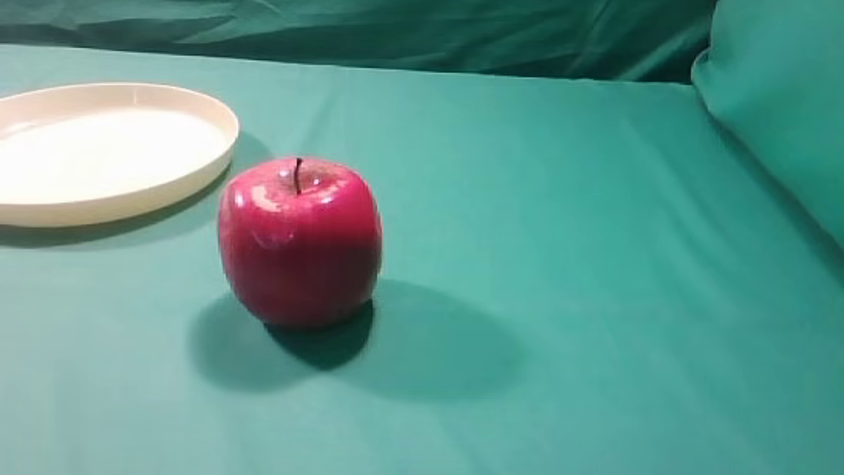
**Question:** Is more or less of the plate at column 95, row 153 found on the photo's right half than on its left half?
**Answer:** less

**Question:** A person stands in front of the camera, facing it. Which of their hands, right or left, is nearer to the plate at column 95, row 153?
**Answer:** right

